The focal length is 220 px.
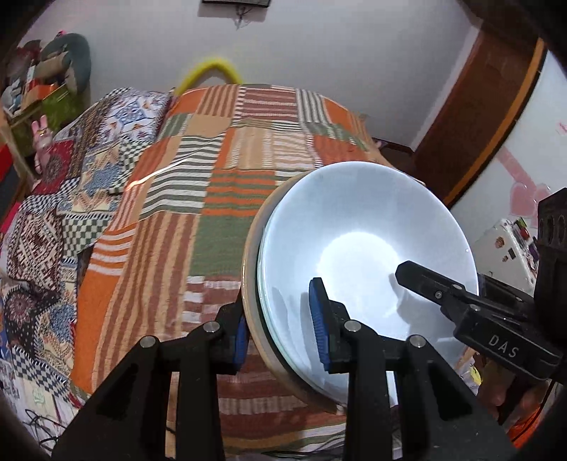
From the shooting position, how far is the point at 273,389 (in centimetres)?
17.1

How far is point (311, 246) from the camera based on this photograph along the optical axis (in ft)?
0.449

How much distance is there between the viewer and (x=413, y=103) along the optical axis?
159.6 centimetres

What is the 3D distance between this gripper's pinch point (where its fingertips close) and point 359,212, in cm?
7.5

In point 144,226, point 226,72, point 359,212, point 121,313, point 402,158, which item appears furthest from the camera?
point 402,158

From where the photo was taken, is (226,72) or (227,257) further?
(226,72)

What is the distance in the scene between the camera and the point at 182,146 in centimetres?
45.8

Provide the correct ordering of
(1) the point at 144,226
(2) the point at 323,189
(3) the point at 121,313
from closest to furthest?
(2) the point at 323,189
(3) the point at 121,313
(1) the point at 144,226

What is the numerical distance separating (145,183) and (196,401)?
0.425 m

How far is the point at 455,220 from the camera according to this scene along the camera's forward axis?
0.122m

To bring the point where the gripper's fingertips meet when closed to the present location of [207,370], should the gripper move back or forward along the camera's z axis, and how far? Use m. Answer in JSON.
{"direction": "back", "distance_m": 0.077}

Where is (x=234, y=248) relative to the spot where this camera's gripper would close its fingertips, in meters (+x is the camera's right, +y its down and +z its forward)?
(-0.064, -0.010, 0.146)

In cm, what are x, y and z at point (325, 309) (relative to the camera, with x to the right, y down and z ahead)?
(1.8, 3.4, 8.8)

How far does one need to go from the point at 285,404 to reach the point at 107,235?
0.382 m

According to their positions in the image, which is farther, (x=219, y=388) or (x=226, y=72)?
(x=226, y=72)

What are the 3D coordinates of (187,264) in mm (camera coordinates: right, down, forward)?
(-119, 43, 250)

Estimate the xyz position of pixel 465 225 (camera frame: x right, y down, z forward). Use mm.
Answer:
(1209, -27, 1083)

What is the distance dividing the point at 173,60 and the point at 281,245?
149.2 centimetres

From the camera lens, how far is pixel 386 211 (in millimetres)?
152

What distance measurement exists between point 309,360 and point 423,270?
9.2 centimetres

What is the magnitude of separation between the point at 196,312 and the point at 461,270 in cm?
25.2

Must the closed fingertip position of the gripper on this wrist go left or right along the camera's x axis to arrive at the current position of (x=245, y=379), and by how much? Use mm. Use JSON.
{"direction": "left", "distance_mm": 38}

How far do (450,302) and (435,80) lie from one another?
2392mm

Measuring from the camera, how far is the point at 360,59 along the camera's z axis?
46.85 inches

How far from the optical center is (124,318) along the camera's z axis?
0.632 ft

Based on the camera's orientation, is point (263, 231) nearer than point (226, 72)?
Yes

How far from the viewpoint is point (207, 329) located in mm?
74
